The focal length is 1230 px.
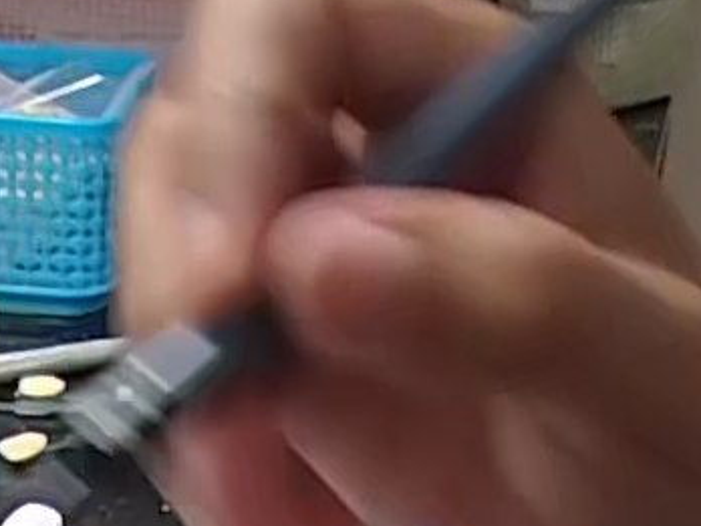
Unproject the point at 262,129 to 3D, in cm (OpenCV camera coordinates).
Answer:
(-1.0, -1.4, 13.3)

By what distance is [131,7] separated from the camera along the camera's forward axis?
0.63 meters

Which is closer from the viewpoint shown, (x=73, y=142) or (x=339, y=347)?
(x=339, y=347)

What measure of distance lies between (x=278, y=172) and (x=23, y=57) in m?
0.37

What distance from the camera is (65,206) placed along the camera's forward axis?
378 mm

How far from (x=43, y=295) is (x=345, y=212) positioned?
270 mm

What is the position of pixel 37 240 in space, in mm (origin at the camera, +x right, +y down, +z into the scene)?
(-98, -7, 381)

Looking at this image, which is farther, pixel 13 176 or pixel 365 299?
pixel 13 176

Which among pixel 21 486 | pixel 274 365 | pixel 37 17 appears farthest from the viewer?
pixel 37 17

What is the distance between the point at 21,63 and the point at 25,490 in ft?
0.77

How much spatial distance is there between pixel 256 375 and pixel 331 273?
1.3 cm

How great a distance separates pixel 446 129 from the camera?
156 millimetres

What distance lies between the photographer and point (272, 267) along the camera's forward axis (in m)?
0.13

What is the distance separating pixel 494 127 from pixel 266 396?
5.0 cm

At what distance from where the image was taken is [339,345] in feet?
0.43

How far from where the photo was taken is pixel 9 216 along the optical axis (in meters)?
0.38

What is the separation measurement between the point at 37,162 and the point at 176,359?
0.26m

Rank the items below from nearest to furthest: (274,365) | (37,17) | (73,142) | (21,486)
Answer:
(274,365)
(21,486)
(73,142)
(37,17)

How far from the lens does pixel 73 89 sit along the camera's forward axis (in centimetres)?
45.1

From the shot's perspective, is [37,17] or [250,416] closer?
[250,416]

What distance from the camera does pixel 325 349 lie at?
5.14 inches

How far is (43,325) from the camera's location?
1.268 ft

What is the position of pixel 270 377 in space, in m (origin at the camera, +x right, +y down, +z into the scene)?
(-0.008, 0.012, 0.130)
